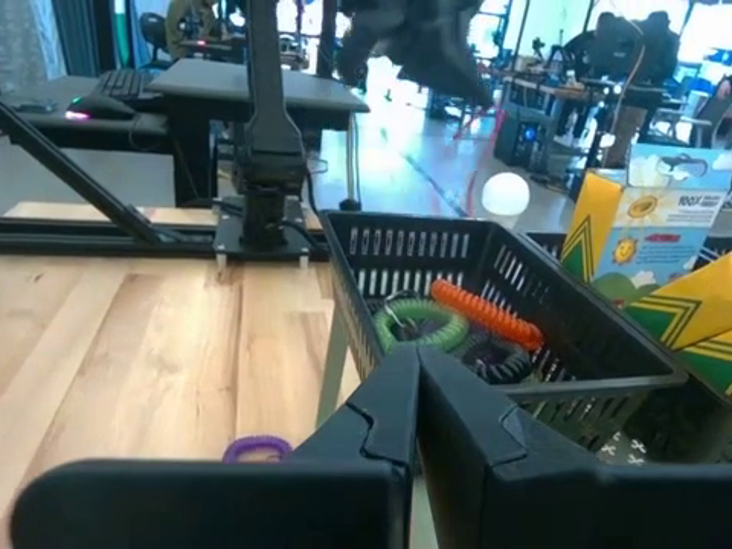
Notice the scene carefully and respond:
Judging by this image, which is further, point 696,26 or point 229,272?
point 696,26

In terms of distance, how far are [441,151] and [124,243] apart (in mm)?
4665

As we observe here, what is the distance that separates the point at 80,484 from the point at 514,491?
40 mm

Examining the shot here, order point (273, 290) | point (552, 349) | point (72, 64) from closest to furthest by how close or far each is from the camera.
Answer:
point (552, 349) < point (273, 290) < point (72, 64)

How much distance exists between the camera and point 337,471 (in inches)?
1.36

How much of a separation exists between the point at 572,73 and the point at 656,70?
736 mm

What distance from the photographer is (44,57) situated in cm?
423.4

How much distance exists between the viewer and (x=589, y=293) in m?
0.22

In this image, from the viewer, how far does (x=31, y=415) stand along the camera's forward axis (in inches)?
15.22

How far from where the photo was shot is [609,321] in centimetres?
20.4

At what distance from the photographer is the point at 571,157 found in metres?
4.38

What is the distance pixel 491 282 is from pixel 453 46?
20.9 centimetres

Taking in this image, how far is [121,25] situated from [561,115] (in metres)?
4.12

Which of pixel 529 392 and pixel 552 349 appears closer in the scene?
pixel 529 392

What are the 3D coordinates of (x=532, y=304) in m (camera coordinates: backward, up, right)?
(-0.255, -0.015, 0.087)

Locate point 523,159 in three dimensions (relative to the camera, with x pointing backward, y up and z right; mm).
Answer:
(-4697, 1101, 1514)

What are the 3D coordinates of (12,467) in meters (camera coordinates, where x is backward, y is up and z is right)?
(-0.343, -0.134, -0.245)

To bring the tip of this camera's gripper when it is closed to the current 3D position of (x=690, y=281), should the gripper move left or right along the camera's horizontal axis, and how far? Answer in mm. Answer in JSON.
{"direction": "right", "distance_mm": 118}

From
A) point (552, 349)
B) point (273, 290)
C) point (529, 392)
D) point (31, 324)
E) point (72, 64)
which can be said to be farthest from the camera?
point (72, 64)

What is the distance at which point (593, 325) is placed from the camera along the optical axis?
0.690ft

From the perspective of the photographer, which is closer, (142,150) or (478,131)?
(142,150)

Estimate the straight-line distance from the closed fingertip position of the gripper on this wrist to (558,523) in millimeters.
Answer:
68

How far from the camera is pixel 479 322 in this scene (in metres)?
0.23

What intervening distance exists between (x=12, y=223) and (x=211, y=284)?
277mm

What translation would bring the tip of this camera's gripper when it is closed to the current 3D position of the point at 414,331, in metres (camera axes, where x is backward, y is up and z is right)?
(-0.126, -0.008, 0.010)

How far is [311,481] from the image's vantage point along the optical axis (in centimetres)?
3.4

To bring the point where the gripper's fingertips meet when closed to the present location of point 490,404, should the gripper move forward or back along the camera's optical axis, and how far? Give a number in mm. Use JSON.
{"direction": "back", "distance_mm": 35}
